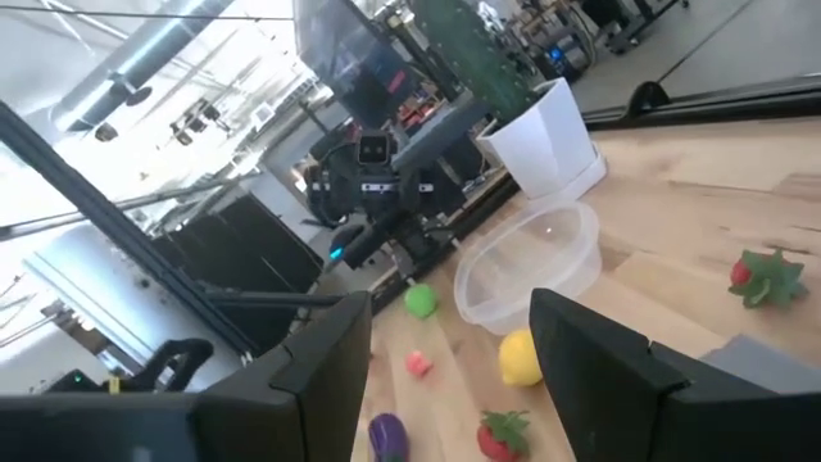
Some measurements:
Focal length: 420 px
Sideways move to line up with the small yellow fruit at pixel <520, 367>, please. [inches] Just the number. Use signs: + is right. +3.1
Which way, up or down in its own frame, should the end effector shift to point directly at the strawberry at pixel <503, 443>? down
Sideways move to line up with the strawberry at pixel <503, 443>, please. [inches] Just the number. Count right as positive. +2.2
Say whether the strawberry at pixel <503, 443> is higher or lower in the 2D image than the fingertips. lower
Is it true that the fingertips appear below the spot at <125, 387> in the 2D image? no
